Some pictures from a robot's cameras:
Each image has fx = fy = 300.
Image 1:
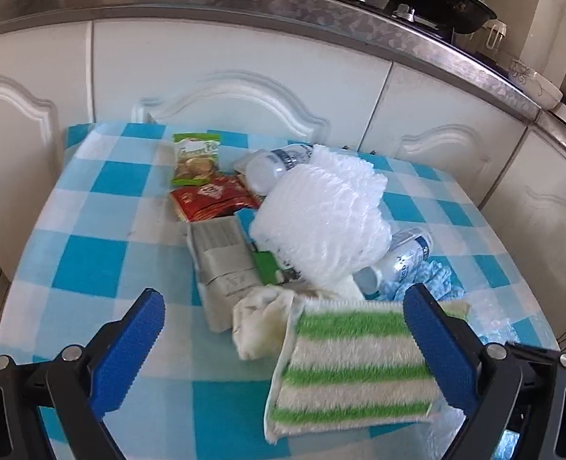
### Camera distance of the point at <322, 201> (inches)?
7.0 inches.

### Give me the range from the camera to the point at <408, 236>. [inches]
9.8 inches.

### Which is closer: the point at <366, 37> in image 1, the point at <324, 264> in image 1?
The point at <324, 264> in image 1.

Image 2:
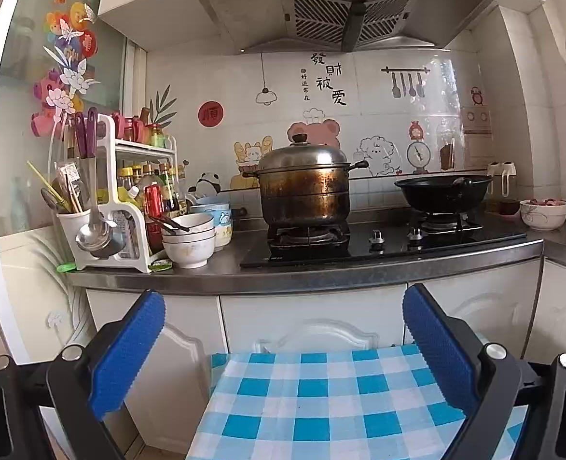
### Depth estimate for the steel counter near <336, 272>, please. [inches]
22.4 inches.

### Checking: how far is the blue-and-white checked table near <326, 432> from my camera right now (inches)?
15.2 inches.

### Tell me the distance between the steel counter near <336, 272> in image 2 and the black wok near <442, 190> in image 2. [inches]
15.3 inches.

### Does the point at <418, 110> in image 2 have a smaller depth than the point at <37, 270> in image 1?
No.

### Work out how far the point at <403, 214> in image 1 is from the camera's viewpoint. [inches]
13.7 inches.

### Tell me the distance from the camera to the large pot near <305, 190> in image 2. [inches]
28.6 inches.

